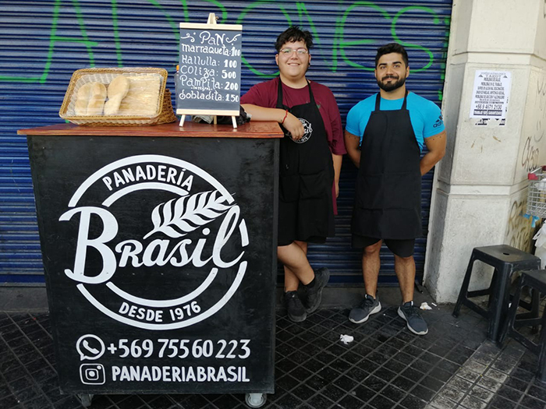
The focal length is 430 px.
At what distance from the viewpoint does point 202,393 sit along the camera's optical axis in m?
2.61

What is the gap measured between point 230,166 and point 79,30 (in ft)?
8.20

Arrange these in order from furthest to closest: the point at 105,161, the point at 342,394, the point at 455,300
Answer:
the point at 455,300 → the point at 342,394 → the point at 105,161

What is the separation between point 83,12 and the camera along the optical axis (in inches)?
150

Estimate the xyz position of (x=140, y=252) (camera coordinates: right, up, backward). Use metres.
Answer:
(-0.74, -0.27, -2.42)

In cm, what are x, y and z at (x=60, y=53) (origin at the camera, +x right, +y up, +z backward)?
(-191, 136, -388)

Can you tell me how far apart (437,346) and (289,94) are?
230 centimetres

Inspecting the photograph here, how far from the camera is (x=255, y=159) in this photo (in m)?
2.35

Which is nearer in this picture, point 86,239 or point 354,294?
point 86,239

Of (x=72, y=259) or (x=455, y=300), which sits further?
(x=455, y=300)

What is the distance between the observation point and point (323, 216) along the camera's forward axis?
3.60 metres

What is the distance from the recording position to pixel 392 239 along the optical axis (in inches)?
142

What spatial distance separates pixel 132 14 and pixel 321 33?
169 cm

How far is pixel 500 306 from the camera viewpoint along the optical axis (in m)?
3.41

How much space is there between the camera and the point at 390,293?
4.30 m

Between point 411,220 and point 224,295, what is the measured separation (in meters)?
1.78

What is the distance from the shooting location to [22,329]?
3.55 m

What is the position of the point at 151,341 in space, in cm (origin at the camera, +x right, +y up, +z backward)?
(-71, -81, -254)

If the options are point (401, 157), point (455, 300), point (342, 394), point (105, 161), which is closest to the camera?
point (105, 161)

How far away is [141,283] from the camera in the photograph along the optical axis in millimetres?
2455

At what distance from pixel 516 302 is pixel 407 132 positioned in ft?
5.07

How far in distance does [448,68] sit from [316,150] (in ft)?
5.30

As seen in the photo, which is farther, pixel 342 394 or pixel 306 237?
pixel 306 237
